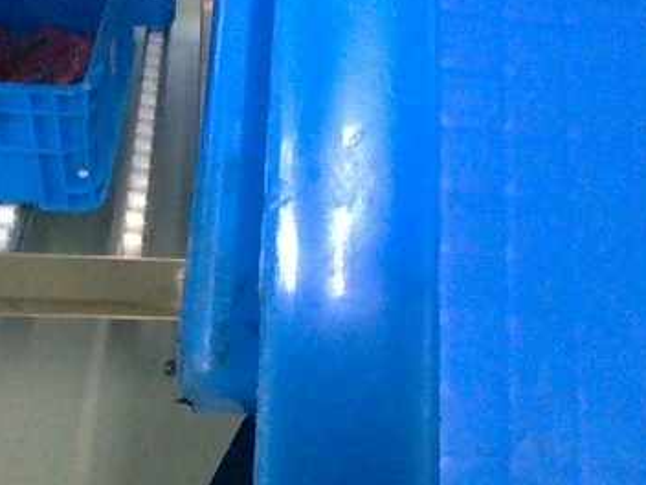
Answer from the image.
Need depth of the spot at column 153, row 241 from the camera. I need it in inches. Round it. 34 in
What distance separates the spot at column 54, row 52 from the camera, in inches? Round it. 39 in
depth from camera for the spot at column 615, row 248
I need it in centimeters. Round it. 25 cm
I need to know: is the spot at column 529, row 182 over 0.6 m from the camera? no
